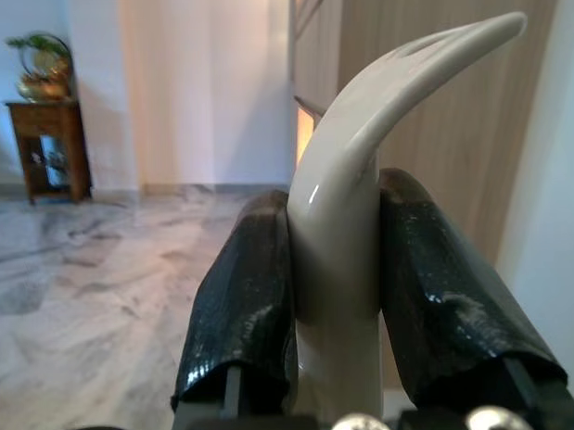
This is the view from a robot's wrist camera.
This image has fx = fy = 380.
### Ranking the point at (402, 11) and the point at (334, 294) by distance from the camera, which comes out farther?
the point at (402, 11)

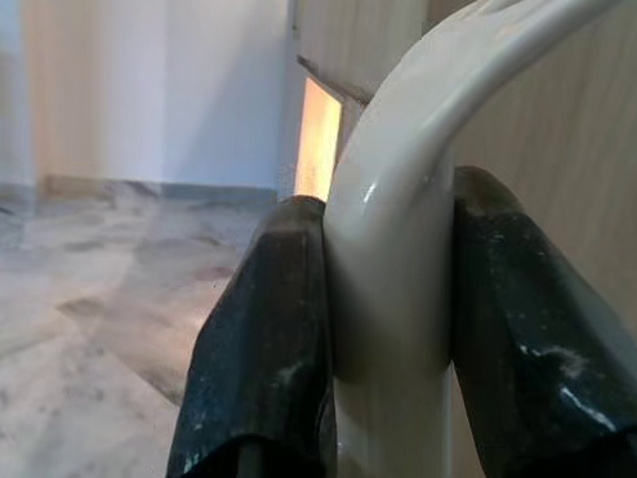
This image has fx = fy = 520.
### Ranking the point at (558, 35) and the point at (50, 459) by distance from the camera, which comes out farther?
the point at (50, 459)

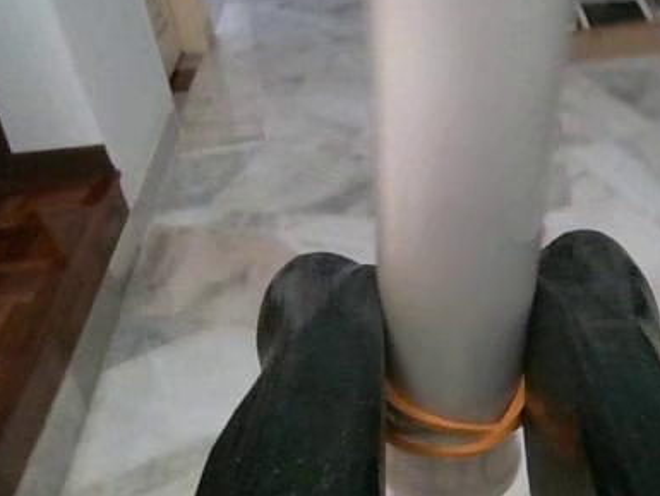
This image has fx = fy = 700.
### Ranking the point at (558, 311) and the point at (54, 481) by distance from the camera, which comes out farther?
the point at (54, 481)

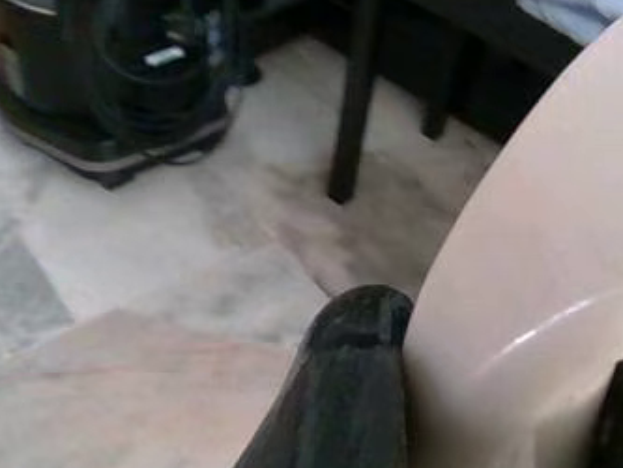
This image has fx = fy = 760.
### Ranking the point at (34, 317) and the point at (545, 300) by distance from the camera, which comes out farther?
the point at (34, 317)

